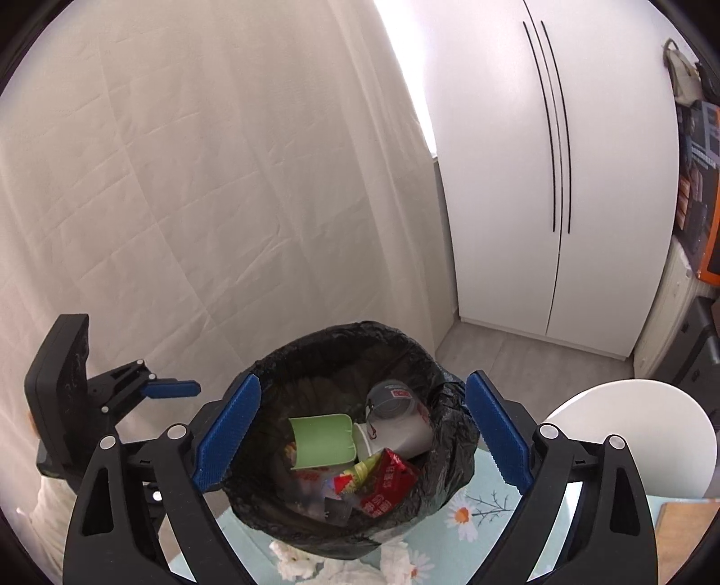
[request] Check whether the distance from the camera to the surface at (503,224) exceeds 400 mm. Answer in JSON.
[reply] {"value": true}
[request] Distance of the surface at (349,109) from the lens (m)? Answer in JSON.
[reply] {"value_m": 0.610}
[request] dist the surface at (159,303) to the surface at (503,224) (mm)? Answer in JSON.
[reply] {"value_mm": 1139}
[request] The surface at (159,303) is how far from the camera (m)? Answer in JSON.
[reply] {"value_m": 0.395}
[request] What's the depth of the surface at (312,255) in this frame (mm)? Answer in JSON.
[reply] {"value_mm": 636}
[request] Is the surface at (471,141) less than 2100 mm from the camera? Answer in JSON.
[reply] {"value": true}
